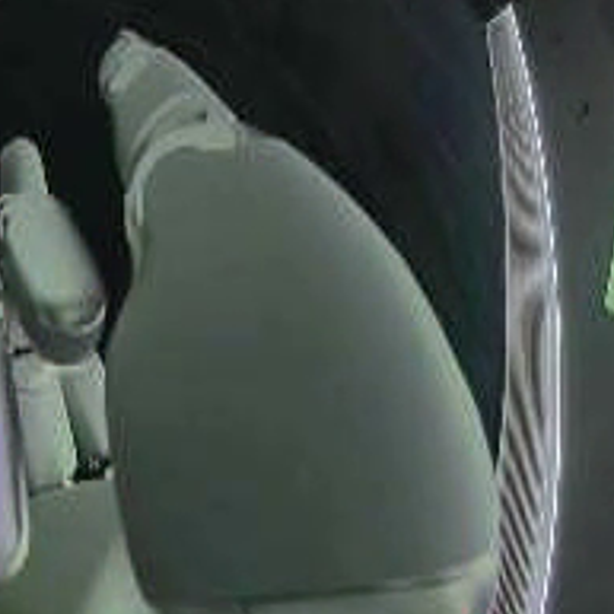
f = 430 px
viewer distance to point [510, 275] - 6 feet.
point [513, 316] distance from lens - 6 feet.
closer to viewer point [478, 87] vs point [497, 335] - Point [497, 335].
point [494, 211] depth estimate - 6 feet.
